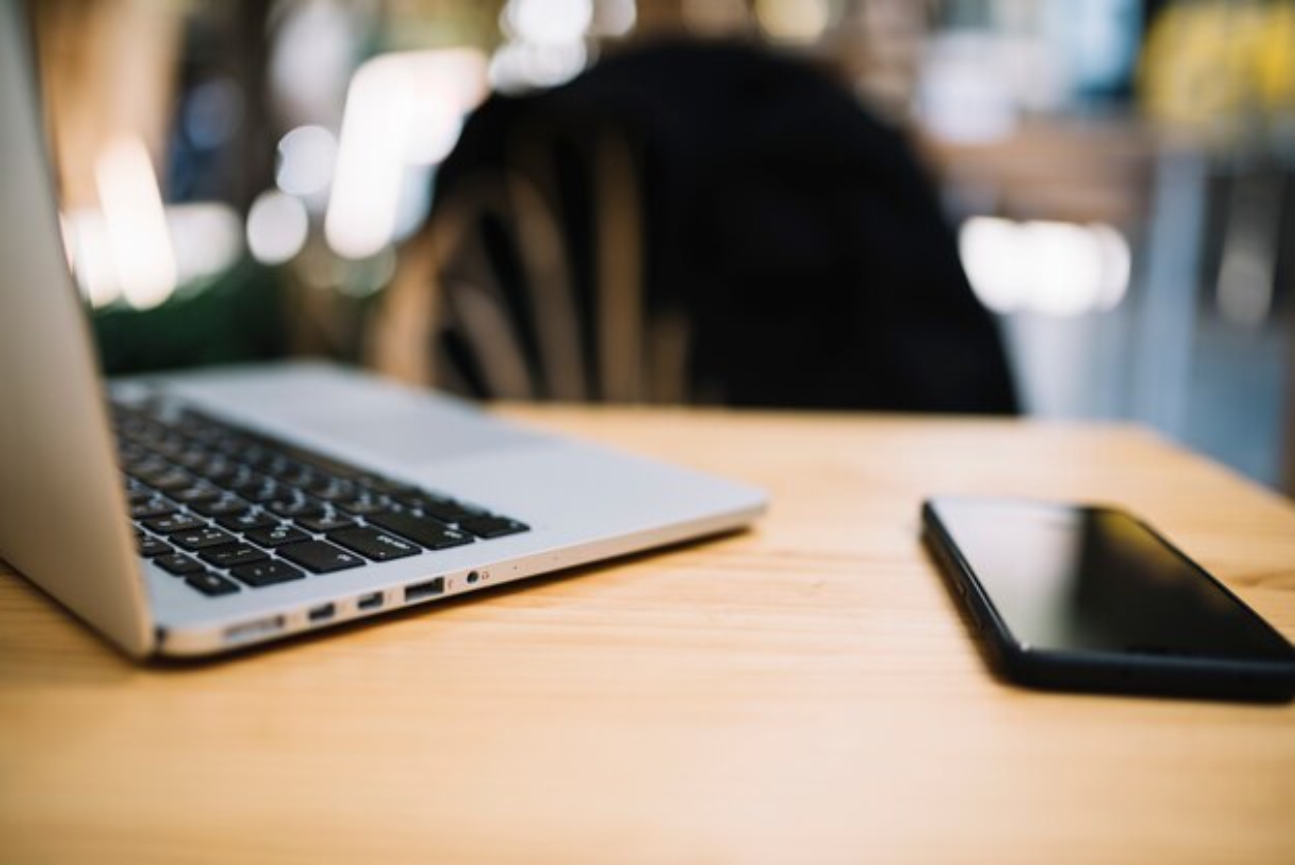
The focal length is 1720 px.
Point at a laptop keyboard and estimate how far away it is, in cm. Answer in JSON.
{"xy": [269, 503], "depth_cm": 59.8}
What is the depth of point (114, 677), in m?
0.519
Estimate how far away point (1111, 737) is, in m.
0.506
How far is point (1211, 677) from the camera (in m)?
0.520
